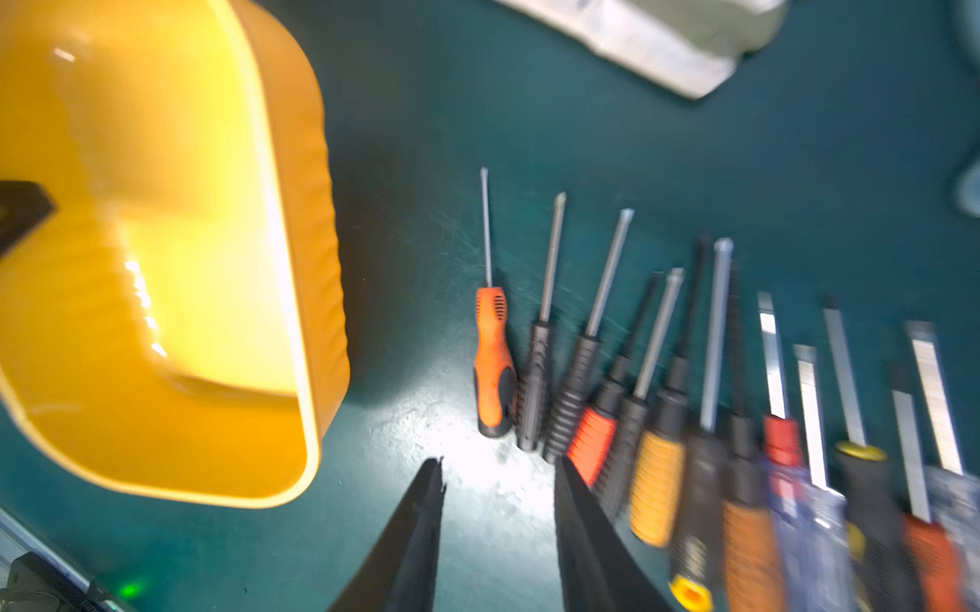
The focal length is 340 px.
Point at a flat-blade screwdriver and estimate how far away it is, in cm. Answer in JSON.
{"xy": [573, 391], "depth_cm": 20.0}
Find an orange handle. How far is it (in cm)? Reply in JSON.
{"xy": [495, 377], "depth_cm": 20.6}
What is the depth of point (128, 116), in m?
0.189
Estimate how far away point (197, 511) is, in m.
0.279
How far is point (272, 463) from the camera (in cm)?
20.0
